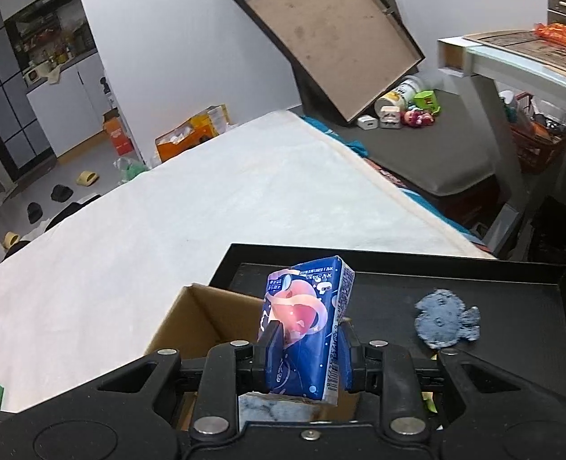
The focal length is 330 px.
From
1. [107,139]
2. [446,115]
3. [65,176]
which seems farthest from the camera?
[107,139]

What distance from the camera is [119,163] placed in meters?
1.377

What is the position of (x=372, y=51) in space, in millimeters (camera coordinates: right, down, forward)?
(206, -436, 705)

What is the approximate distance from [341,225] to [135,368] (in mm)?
372

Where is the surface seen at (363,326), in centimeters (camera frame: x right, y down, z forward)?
(7.9, 9.6, 31.4)

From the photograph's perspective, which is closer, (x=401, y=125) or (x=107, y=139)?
(x=401, y=125)

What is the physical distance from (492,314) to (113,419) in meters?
0.338

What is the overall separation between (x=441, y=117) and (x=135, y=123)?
1.302m

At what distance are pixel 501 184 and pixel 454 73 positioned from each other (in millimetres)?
307

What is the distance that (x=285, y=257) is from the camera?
1.267 ft

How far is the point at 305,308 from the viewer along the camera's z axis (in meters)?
0.128

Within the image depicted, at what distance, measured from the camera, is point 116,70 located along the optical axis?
1.236 metres

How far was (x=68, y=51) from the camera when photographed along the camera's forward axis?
2036 millimetres

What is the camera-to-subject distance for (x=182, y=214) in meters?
0.541

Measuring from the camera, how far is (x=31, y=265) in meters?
0.559

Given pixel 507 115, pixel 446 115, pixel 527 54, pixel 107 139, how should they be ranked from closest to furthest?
pixel 527 54 → pixel 507 115 → pixel 446 115 → pixel 107 139

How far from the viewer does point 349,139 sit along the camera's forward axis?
646 millimetres

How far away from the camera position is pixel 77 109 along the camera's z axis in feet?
7.010

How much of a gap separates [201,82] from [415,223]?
1.352 m

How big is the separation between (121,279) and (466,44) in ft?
1.780

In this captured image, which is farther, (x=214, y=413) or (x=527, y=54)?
(x=527, y=54)

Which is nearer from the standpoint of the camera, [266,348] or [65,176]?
[266,348]

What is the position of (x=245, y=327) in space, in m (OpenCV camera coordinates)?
(-0.034, 0.085, 0.284)
